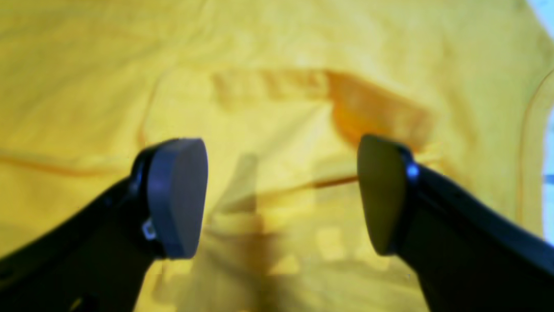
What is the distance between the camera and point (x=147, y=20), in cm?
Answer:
22.0 cm or so.
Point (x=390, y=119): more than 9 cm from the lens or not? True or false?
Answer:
True
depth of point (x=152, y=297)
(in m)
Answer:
It's roughly 0.148 m from the lens.
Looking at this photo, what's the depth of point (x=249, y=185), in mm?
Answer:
Depth: 170 mm.
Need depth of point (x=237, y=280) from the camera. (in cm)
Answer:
Its depth is about 15.2 cm.
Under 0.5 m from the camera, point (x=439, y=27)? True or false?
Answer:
True
